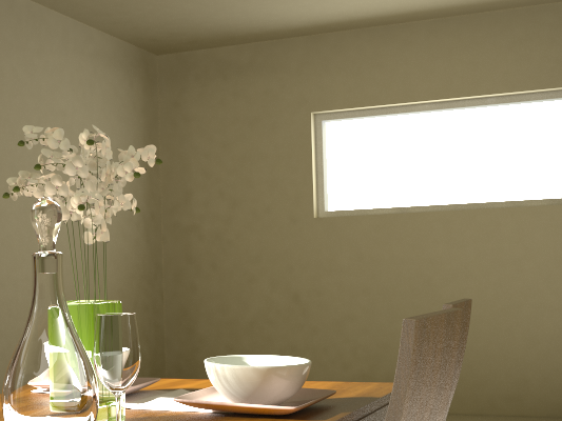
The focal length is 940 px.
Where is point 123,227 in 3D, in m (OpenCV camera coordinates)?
(-1.24, 0.14, 7.34)

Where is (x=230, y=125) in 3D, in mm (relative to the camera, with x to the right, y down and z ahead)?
(-421, -699, 7766)

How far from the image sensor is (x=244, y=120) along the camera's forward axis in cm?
772

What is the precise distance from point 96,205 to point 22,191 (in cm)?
17

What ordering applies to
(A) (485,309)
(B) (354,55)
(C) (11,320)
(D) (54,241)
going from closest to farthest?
(D) (54,241), (C) (11,320), (A) (485,309), (B) (354,55)

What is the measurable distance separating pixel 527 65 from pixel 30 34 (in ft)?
11.6

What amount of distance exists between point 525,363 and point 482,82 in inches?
82.6

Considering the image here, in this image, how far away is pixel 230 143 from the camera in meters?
7.75

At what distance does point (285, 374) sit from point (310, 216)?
557 centimetres

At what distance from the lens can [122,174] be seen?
5.97ft

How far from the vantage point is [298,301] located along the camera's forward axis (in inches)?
294

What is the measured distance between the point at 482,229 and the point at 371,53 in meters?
1.62

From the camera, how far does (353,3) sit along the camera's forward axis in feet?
22.1

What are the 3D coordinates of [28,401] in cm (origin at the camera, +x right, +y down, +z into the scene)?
(-39, 30, 143)

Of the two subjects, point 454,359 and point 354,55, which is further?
point 354,55

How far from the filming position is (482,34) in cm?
708

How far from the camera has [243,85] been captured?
774cm

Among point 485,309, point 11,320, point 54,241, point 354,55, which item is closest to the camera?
point 54,241

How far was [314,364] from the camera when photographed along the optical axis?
291 inches

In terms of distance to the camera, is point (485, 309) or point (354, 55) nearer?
point (485, 309)

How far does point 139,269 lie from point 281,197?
129cm

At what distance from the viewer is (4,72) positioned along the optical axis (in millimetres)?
6041

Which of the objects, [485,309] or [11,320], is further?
[485,309]
